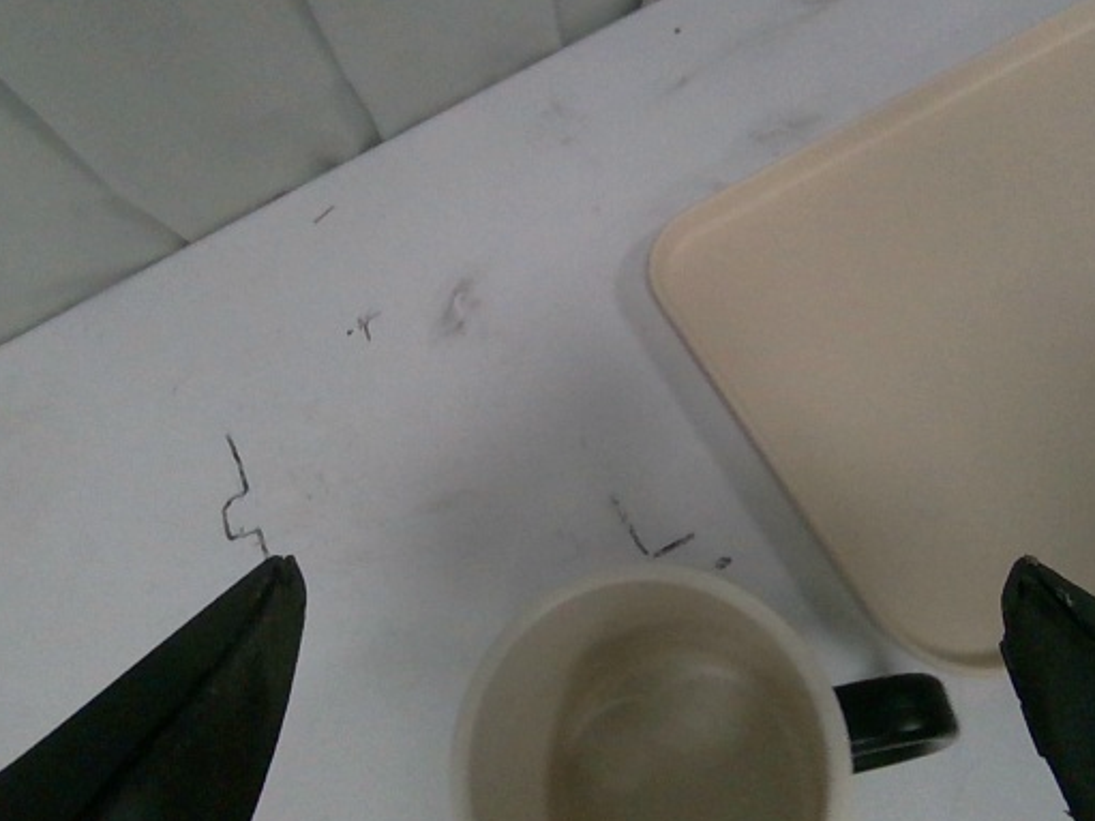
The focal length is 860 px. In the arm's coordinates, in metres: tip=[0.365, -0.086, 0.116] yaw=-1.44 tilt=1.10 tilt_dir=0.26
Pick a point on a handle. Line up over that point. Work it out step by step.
Handle: at (898, 714)
Spot straight below the gripper: (733, 786)
Offset right in the image ≈ 0.044 m
Offset up in the image ≈ 0.006 m
Image right, in the arm's axes = (cos(yaw), sin(yaw)) = (cos(-1.44), sin(-1.44)) = (0.130, -0.991)
Image up, in the arm's axes = (-sin(yaw), cos(yaw)) = (0.991, 0.130)
Move = offset right × image right + offset up × image up = 0.044 × (0.130, -0.991) + 0.006 × (0.991, 0.130) = (0.012, -0.043) m
New position = tip + move = (0.365, -0.086) + (0.012, -0.043) = (0.377, -0.129) m
Length of the move = √(0.012² + (-0.043)²) = 0.045 m
Lined up before the move (within 0.02 m)? 0.045 ≥ 0.02, so no
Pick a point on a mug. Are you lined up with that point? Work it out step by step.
Mug: at (656, 757)
Spot straight below the gripper: (733, 786)
Offset right in the image ≈ -0.024 m
Offset up in the image ≈ 0.009 m
Image right, in the arm's axes = (cos(yaw), sin(yaw)) = (cos(-1.44), sin(-1.44)) = (0.130, -0.991)
Image up, in the arm's axes = (-sin(yaw), cos(yaw)) = (0.991, 0.130)
Move = offset right × image right + offset up × image up = -0.024 × (0.130, -0.991) + 0.009 × (0.991, 0.130) = (0.006, 0.025) m
New position = tip + move = (0.365, -0.086) + (0.006, 0.025) = (0.371, -0.061) m
Length of the move = √(0.006² + 0.025²) = 0.026 m
Lined up (within 0.02 m)? 0.026 ≥ 0.02, so no
